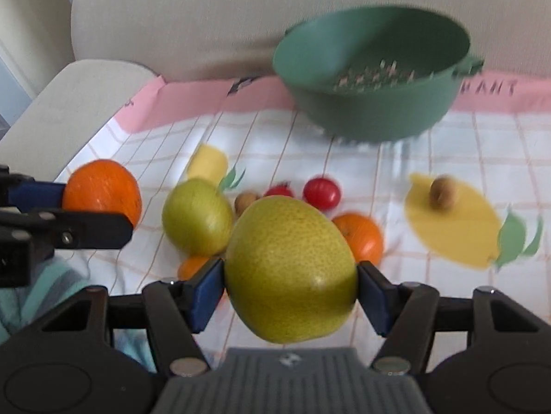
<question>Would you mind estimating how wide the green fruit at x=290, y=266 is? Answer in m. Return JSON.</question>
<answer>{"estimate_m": 0.048}</answer>
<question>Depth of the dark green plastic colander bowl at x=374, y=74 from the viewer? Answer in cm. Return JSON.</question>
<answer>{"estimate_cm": 40.7}</answer>
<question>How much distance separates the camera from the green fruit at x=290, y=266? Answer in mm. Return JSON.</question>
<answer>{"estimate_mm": 116}</answer>
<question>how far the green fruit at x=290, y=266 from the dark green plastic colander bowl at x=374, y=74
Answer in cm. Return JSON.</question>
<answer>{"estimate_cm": 34.9}</answer>
